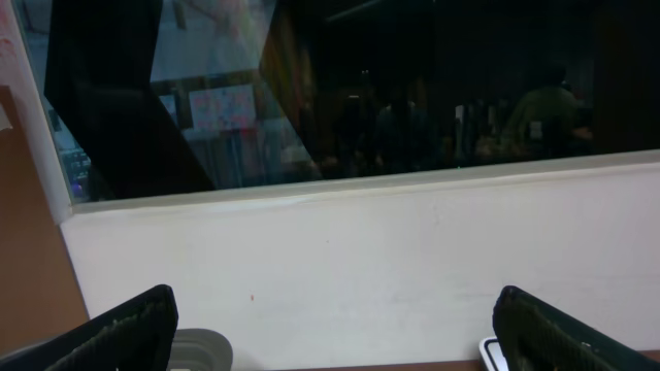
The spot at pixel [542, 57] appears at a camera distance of 55.8 centimeters.
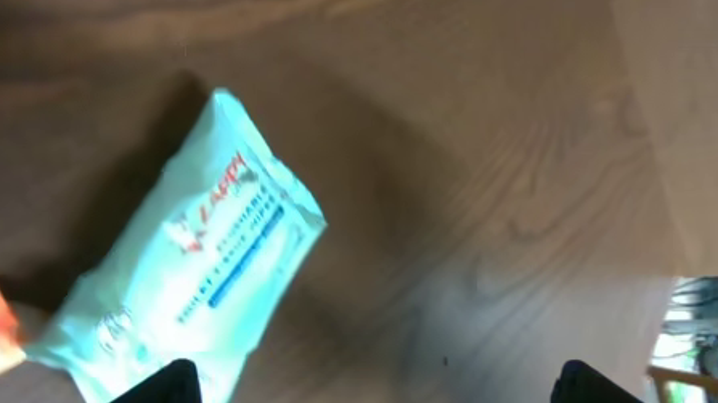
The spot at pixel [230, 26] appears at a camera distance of 24.4 centimeters.
